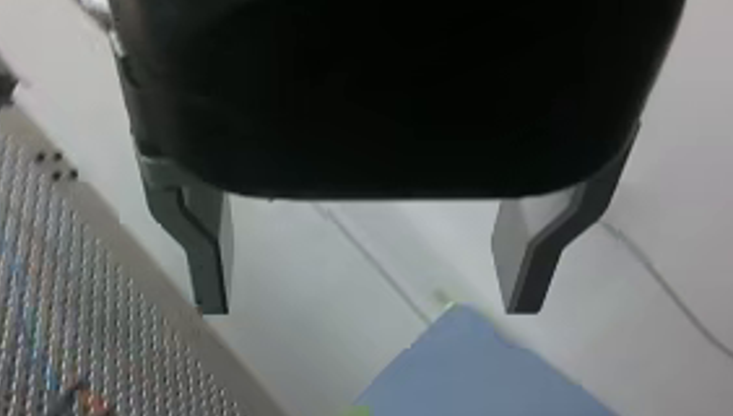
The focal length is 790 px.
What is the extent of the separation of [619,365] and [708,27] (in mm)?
546

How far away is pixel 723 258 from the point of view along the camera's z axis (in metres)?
1.28

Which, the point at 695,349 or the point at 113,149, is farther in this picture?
the point at 113,149

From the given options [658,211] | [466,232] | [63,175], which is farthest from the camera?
[466,232]

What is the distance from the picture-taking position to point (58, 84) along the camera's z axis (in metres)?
1.46

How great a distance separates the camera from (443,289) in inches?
52.26

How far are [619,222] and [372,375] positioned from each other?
18.58 inches

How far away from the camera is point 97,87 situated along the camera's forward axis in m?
1.44

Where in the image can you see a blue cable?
[24,323]

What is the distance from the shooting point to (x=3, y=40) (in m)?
1.50

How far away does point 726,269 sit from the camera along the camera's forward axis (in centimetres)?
127.8

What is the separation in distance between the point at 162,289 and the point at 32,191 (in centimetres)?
17.8

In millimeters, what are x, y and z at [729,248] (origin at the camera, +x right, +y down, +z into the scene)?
(559, 65, 1273)

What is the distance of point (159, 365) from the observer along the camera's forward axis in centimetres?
78.4

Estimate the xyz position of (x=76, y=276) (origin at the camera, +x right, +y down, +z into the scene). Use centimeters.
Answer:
(-29.9, 7.0, 79.4)

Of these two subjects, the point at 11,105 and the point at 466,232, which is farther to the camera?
the point at 466,232

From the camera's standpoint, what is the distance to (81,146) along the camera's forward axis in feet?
4.79

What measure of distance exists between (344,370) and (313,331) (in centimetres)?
8.5
